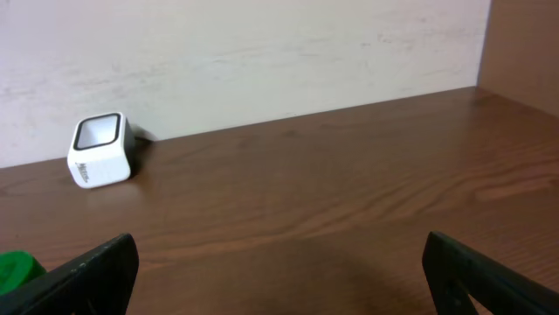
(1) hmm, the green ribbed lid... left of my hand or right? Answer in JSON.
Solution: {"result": "left"}
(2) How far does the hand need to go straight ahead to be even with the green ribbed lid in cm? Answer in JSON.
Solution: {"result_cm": 10}
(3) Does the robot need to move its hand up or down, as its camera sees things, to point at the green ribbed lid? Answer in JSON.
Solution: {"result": "down"}
